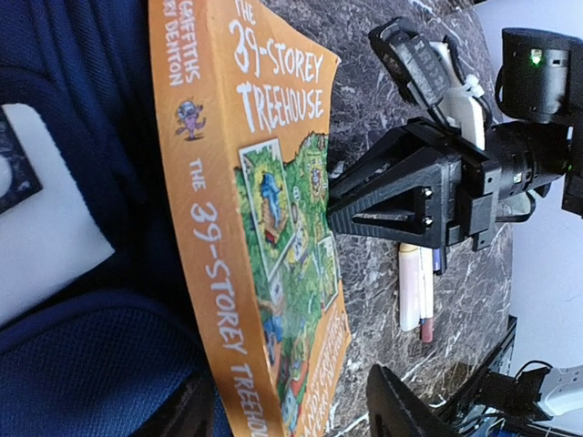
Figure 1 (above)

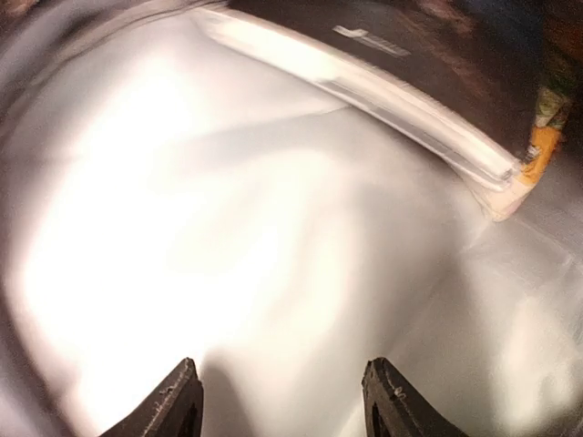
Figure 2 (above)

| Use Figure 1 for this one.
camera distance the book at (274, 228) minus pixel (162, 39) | 28 mm |
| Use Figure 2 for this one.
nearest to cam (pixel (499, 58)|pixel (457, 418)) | Pixel (457, 418) |
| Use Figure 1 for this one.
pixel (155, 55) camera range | 73 mm |
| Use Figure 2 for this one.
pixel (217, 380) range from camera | 99 mm |
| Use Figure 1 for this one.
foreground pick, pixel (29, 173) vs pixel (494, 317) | Pixel (29, 173) |
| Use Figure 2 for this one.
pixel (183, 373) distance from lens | 82 mm |
